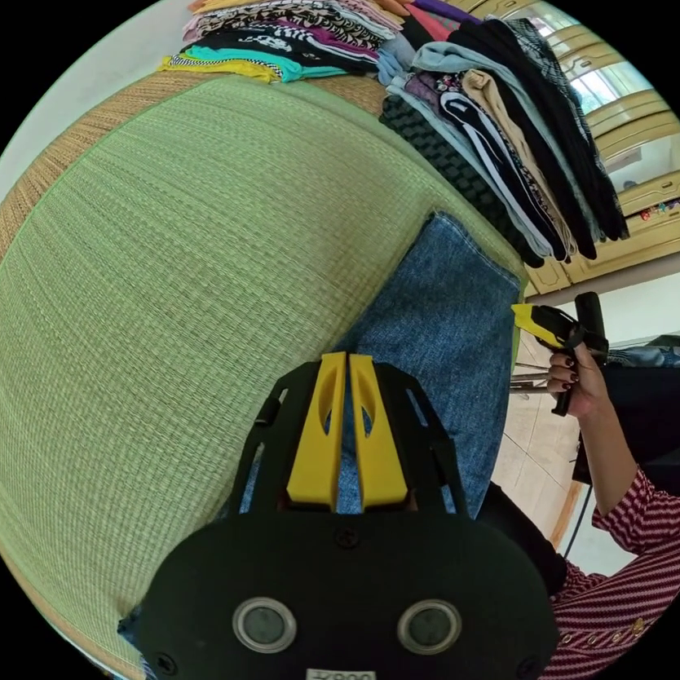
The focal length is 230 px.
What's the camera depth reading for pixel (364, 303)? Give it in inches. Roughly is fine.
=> 8
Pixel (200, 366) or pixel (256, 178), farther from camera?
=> pixel (256, 178)
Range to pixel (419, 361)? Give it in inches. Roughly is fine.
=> 8
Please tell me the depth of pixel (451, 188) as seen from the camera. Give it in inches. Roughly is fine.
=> 11
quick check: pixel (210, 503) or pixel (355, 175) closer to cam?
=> pixel (210, 503)
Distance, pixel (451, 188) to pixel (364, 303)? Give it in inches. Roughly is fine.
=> 11
